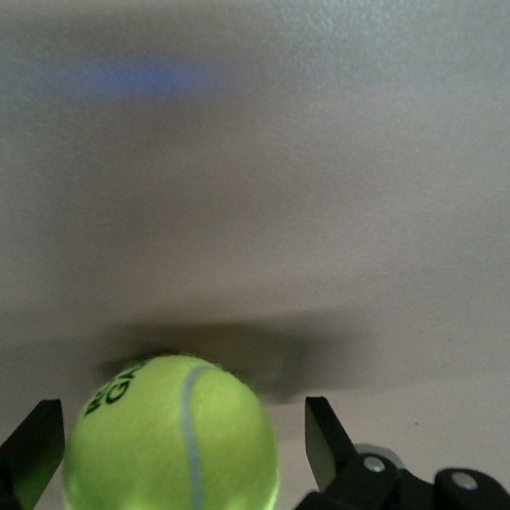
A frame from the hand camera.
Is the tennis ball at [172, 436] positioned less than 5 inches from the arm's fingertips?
yes
